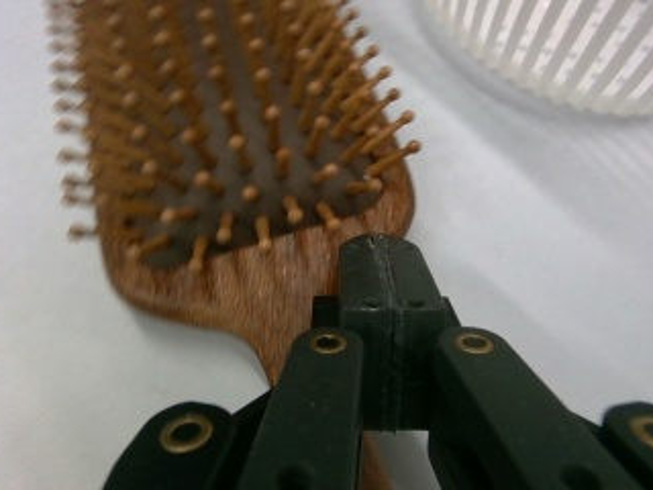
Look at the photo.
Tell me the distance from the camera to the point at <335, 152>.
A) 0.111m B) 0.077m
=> A) 0.111m
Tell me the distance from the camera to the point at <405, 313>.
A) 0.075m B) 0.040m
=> A) 0.075m
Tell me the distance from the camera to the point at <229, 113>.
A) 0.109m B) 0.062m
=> A) 0.109m
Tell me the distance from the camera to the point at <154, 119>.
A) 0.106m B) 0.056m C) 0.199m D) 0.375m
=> A) 0.106m
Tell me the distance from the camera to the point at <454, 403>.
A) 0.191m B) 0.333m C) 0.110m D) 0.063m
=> D) 0.063m
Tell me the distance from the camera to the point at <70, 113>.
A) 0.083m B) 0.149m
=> B) 0.149m
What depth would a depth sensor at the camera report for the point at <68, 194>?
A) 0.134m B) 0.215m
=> A) 0.134m
